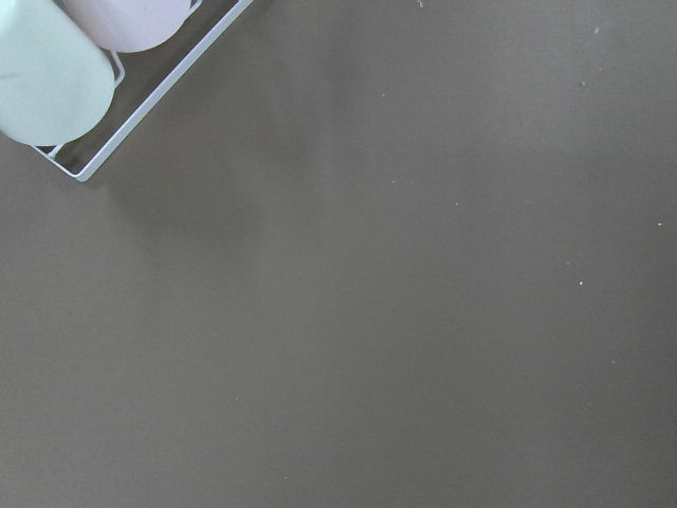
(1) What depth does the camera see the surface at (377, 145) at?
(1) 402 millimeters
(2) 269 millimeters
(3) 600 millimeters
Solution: 1
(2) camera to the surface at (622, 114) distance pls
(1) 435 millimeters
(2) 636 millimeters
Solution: 1
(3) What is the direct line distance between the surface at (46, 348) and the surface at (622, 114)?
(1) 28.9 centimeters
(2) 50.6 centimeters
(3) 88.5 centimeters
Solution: 2
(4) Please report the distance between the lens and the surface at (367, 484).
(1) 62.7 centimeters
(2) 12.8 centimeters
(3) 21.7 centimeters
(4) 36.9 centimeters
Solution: 4
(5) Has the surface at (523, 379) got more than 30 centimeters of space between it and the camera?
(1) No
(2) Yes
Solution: 2
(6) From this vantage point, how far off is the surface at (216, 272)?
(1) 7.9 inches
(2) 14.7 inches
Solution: 2
